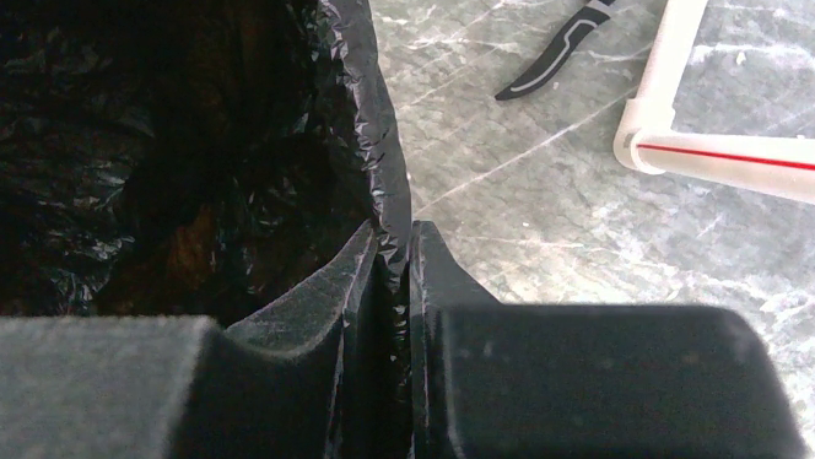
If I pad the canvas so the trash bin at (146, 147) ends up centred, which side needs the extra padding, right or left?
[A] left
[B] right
[A] left
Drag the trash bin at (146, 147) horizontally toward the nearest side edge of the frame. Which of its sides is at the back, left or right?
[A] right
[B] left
[A] right
